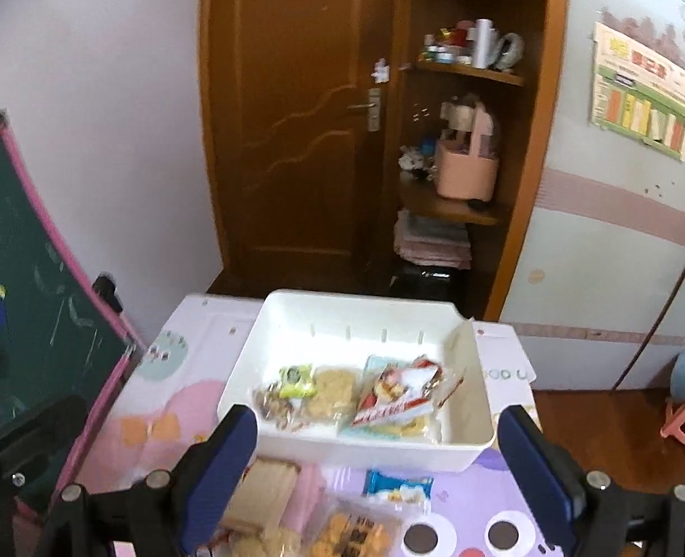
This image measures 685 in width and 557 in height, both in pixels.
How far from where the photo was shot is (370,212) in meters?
1.590

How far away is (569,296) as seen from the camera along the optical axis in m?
0.946

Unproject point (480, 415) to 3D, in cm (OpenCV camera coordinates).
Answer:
(16.3, 16.1, 35.8)

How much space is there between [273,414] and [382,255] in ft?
4.381

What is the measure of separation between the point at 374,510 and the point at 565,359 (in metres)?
1.161

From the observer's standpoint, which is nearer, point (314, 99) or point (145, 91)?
point (145, 91)

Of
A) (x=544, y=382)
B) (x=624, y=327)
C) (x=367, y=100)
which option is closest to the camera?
(x=624, y=327)

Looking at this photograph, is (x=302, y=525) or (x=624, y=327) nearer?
(x=302, y=525)

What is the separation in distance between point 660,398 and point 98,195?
2.573 m

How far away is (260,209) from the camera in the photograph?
5.458 ft

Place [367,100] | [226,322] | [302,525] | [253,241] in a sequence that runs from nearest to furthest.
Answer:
[302,525]
[226,322]
[367,100]
[253,241]

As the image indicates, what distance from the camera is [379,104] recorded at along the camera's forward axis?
1297 millimetres

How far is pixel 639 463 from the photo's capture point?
0.850 m

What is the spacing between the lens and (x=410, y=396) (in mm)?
369

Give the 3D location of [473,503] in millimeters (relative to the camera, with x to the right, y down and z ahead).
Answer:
(153, 268, 321)

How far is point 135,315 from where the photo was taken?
113.2 centimetres

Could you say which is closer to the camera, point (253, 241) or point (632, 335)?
point (632, 335)

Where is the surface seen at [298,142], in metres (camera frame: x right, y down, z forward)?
(-0.207, -0.617, 1.453)

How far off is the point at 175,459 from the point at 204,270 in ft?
4.620

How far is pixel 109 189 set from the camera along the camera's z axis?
92.8 cm

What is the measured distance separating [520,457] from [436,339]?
475mm

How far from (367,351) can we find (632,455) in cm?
136.1

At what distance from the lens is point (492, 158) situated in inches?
36.01
